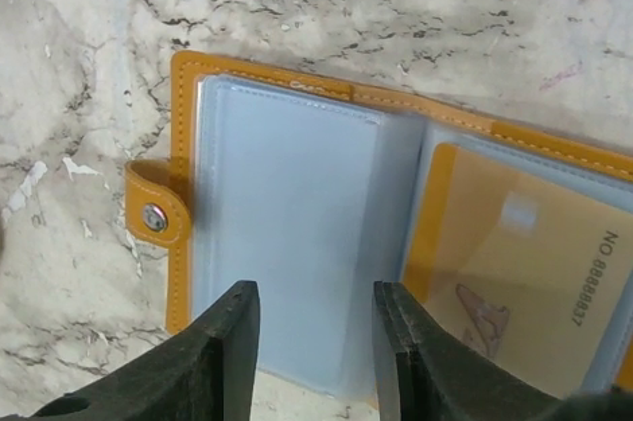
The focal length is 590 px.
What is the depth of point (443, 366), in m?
0.088
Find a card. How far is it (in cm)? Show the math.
Location: (523, 253)
Endpoints: (413, 233), (611, 312)
Size in pixels = √((611 - 413)² + (312 - 233)²) = 213 px
Physical size ≈ 5.2 cm
Distance = focal length · physical size / size in pixels = 590 · 5.2 / 213 = 14.4 cm
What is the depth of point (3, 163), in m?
0.247
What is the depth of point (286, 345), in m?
0.188
